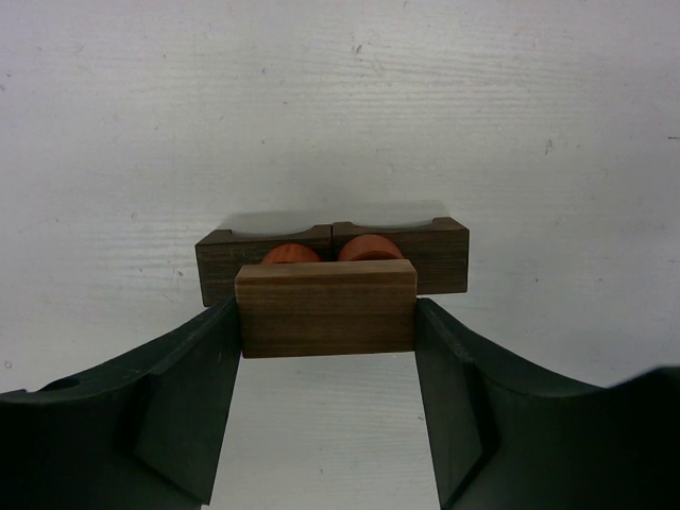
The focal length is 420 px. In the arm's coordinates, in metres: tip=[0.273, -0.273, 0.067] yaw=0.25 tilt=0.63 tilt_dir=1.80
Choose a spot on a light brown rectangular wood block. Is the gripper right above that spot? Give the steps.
Light brown rectangular wood block: at (322, 308)
Spot straight below the gripper: (323, 326)
Gap right in the image ≈ -0.001 m
Gap up in the image ≈ 0.009 m
Image right, in the arm's axes = (cos(yaw), sin(yaw)) = (cos(0.25), sin(0.25)) = (0.969, 0.247)
Image up, in the arm's axes = (-sin(yaw), cos(yaw)) = (-0.247, 0.969)
Move = gap right * image right + gap up * image up = -0.001 * (0.969, 0.247) + 0.009 * (-0.247, 0.969) = (-0.003, 0.008) m
New position = tip + move = (0.273, -0.273) + (-0.003, 0.008) = (0.270, -0.265) m
Distance to move = sqrt((-0.003)^2 + 0.008^2) = 0.009 m
Lined up (within 0.02 m)? 0.009 < 0.02, so yes
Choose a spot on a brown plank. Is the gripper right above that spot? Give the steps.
Brown plank: at (223, 252)
Spot straight below the gripper: (323, 326)
Gap right in the image ≈ -0.045 m
Gap up in the image ≈ 0.020 m
Image right, in the arm's axes = (cos(yaw), sin(yaw)) = (cos(0.25), sin(0.25)) = (0.969, 0.247)
Image up, in the arm's axes = (-sin(yaw), cos(yaw)) = (-0.247, 0.969)
Move = gap right * image right + gap up * image up = -0.045 * (0.969, 0.247) + 0.020 * (-0.247, 0.969) = (-0.049, 0.008) m
New position = tip + move = (0.273, -0.273) + (-0.049, 0.008) = (0.224, -0.265) m
Distance to move = sqrt((-0.049)^2 + 0.008^2) = 0.050 m
Lined up (within 0.02 m)? 0.050 >= 0.02, so no
